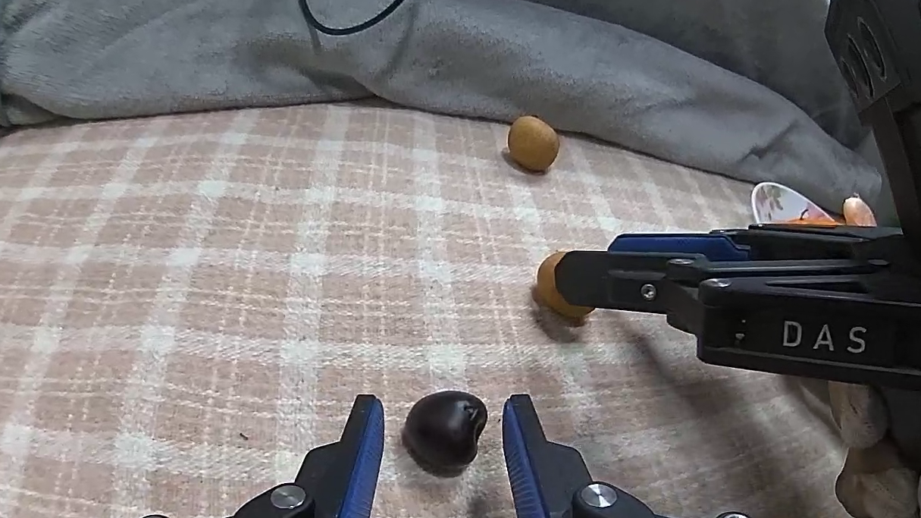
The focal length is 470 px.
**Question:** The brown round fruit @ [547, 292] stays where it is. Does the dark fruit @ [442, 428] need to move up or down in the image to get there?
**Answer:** Up.

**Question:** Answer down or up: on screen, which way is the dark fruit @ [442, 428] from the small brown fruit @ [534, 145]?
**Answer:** Down.

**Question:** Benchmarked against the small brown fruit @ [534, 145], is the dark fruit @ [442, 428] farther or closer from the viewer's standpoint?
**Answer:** Closer.

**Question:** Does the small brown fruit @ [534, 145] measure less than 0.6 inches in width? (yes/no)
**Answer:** No.

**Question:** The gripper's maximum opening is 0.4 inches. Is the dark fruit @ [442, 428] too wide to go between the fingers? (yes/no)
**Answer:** Yes.

